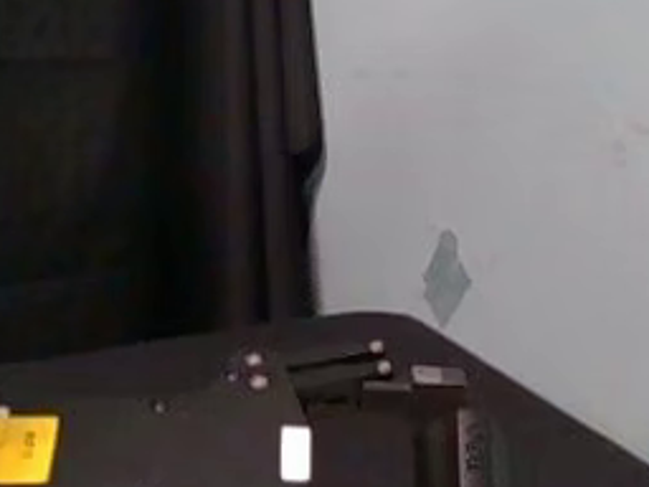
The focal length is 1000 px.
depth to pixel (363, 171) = 0.87 meters
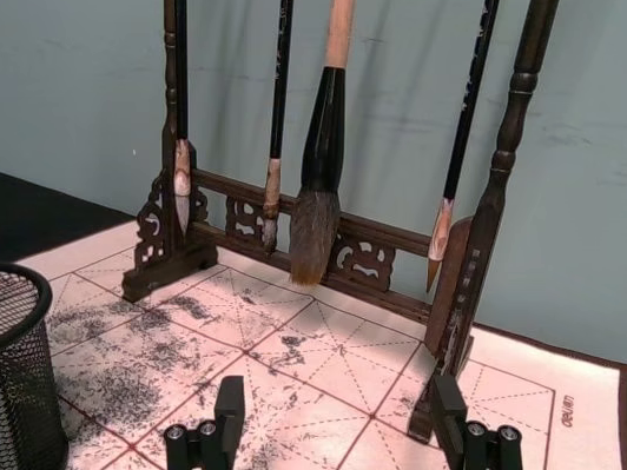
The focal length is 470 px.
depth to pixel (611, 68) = 0.32 meters
